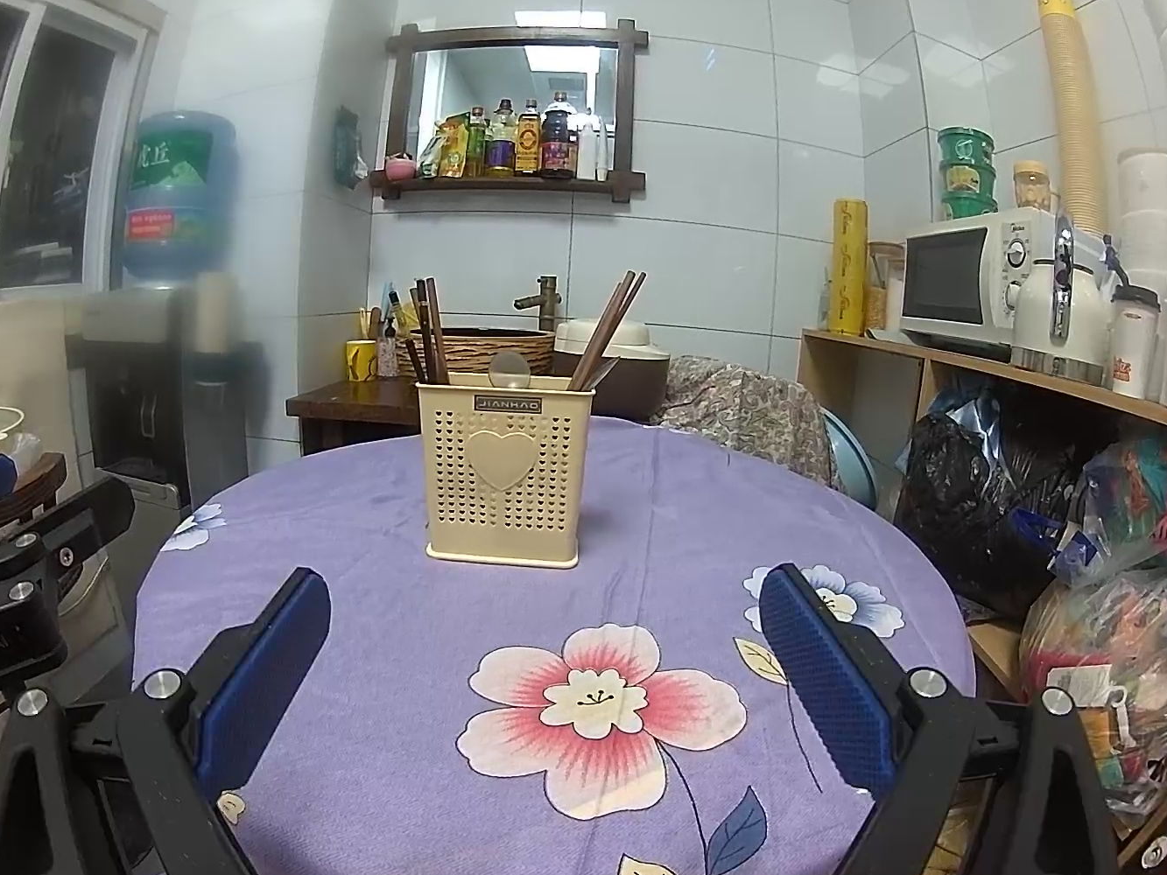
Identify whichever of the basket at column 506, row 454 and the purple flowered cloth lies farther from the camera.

the basket

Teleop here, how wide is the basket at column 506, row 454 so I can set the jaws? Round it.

13 cm

